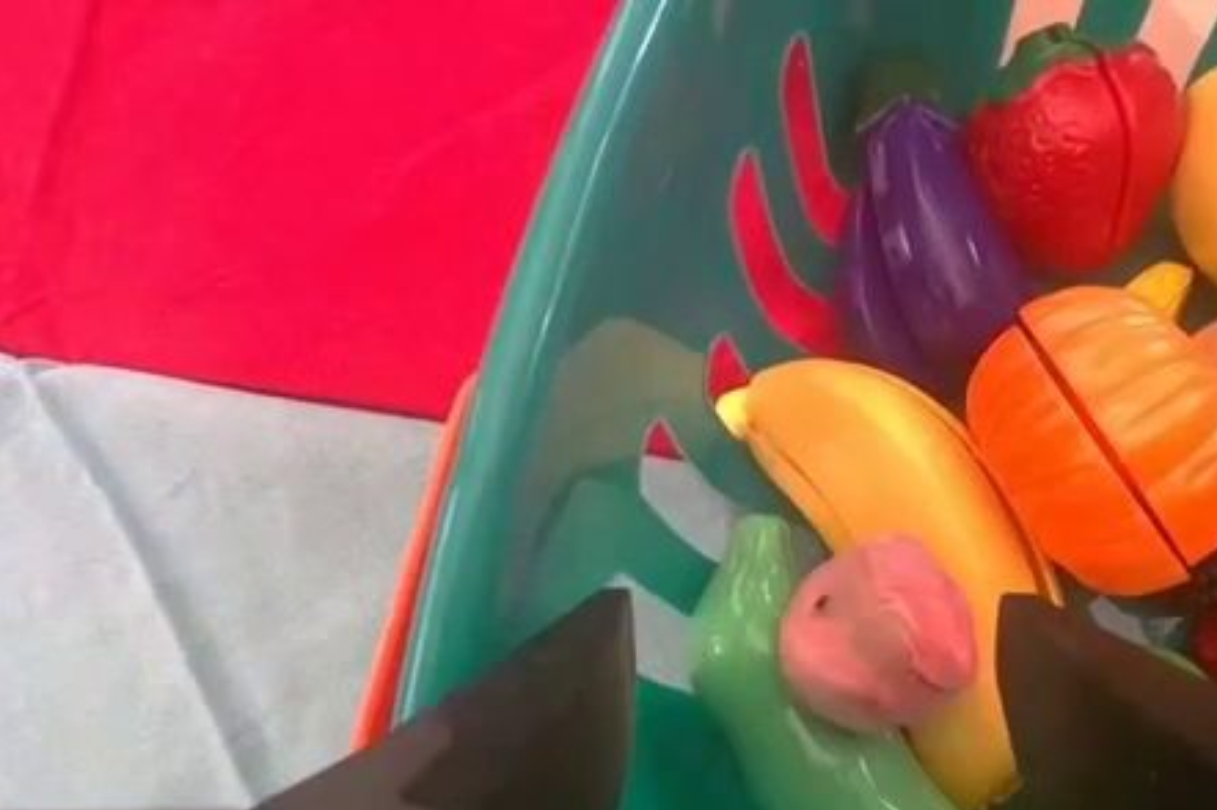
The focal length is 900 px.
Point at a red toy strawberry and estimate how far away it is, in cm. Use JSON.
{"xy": [1080, 119], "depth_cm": 17.3}
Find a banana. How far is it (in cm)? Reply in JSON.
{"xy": [860, 444], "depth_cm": 16.4}
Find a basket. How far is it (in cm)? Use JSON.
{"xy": [645, 285], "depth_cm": 13.0}
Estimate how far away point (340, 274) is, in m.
0.221
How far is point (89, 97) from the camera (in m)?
0.241
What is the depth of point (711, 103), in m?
0.137
